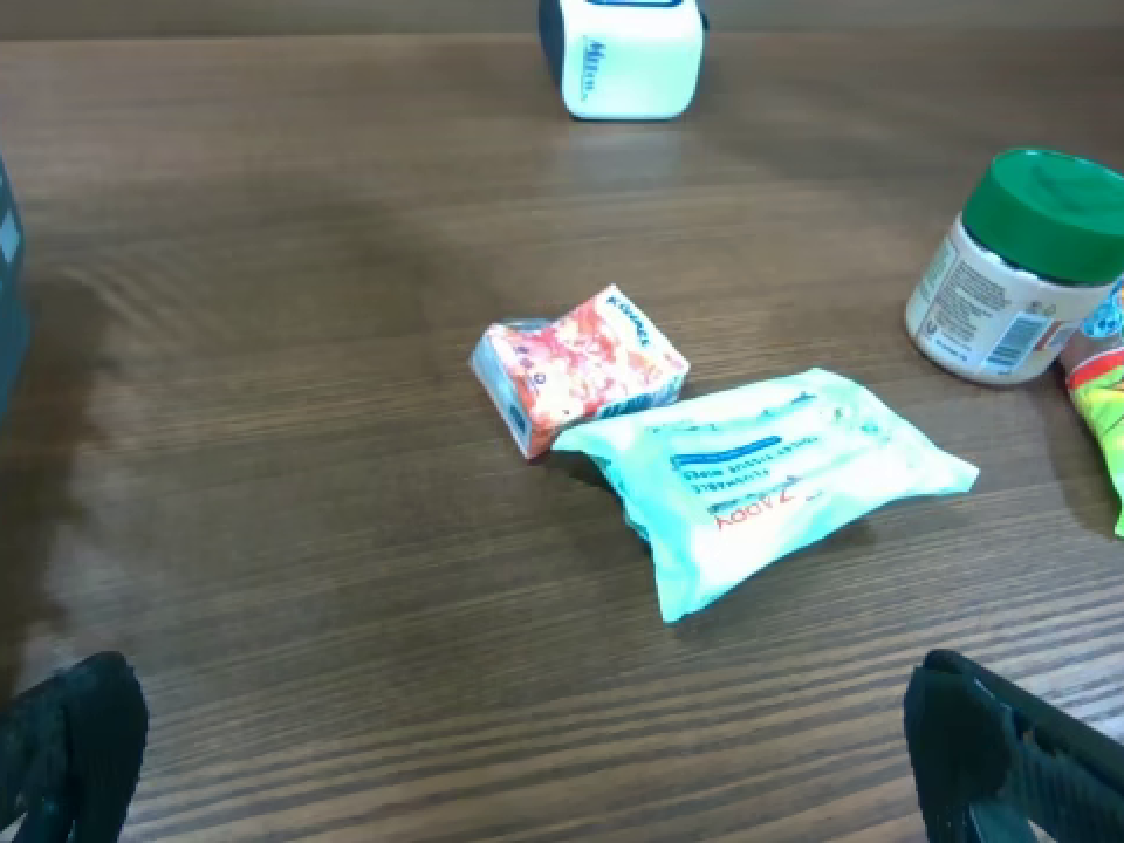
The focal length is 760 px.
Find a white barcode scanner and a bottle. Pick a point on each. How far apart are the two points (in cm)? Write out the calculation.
White barcode scanner: pixel (621, 45), depth ~ 45.6 cm
Bottle: pixel (1059, 221), depth ~ 28.8 cm
Difference across the image ~ 21.1 cm
Depth difference = 45.6 - 28.8 = 16.8 cm
Distance = sqrt(difference across the image**2 + depth difference**2) = sqrt(21.1**2 + 16.8**2) = 27.0 cm
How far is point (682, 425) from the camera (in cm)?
27.9
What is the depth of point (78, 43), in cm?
49.9
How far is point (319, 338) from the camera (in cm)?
32.9
